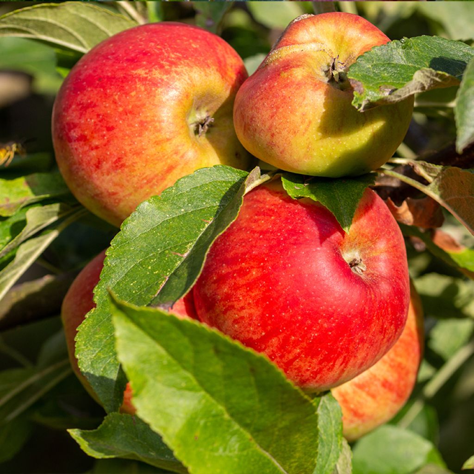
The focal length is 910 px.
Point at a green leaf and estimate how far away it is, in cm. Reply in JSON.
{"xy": [158, 262], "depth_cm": 30.6}
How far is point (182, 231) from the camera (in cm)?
31.1
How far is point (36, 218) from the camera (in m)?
0.386
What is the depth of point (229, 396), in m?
0.270
